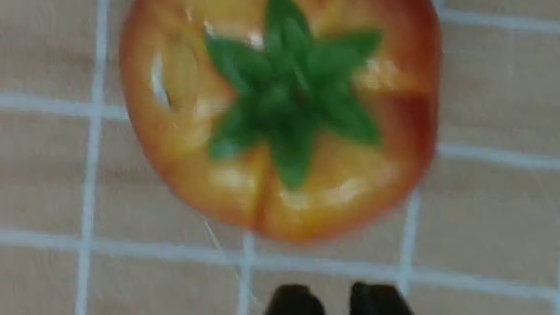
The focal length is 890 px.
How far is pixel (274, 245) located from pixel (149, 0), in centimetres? Approximately 9.2 cm
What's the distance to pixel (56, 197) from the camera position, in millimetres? Approximately 271 mm
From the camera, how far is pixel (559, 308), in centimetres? Approximately 28.2 cm
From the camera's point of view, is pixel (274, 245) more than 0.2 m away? Yes
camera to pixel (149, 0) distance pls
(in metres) Approximately 0.220 m
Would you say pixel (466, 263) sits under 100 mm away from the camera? No
